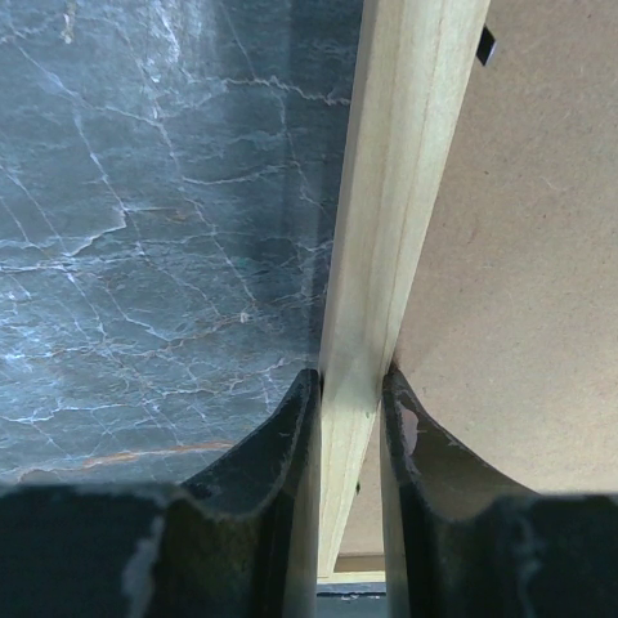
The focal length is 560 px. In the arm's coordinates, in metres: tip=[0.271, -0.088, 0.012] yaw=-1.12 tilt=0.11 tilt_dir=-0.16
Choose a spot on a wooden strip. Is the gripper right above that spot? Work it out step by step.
Wooden strip: at (420, 32)
Where the gripper would land: (352, 380)
Offset right in the image ≈ 0.011 m
Offset up in the image ≈ 0.089 m
Image right, in the arm's axes = (cos(yaw), sin(yaw)) = (cos(-1.12), sin(-1.12)) = (0.436, -0.900)
Image up, in the arm's axes = (-sin(yaw), cos(yaw)) = (0.900, 0.436)
Move = offset right × image right + offset up × image up = 0.011 × (0.436, -0.900) + 0.089 × (0.900, 0.436) = (0.085, 0.029) m
Target = tip + move = (0.271, -0.088) + (0.085, 0.029) = (0.356, -0.059) m
Distance to move = √(0.085² + 0.029²) = 0.090 m
Lined up (within 0.02 m)? 0.090 ≥ 0.02, so no
